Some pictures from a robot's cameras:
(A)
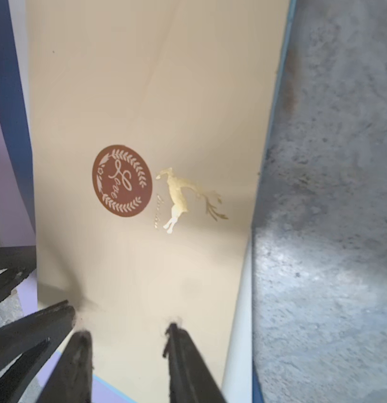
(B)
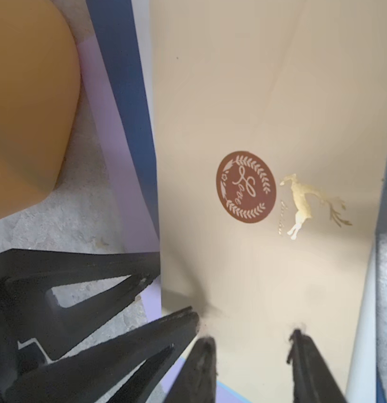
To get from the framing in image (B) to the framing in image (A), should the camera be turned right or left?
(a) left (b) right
b
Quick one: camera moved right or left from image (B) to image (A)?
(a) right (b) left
a
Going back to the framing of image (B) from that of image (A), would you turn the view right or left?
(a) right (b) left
b
